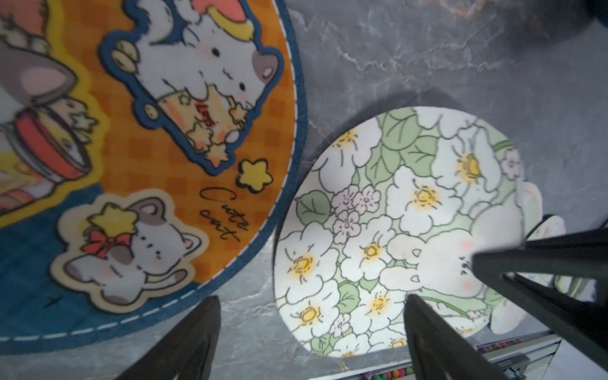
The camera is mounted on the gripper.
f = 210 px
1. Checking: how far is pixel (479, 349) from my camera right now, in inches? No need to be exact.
~12 inches
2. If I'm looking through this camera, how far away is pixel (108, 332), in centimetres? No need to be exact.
~10 centimetres
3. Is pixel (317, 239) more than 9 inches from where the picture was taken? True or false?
False
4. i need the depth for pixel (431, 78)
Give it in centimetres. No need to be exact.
~13 centimetres
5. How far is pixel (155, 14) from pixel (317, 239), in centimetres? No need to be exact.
~12 centimetres
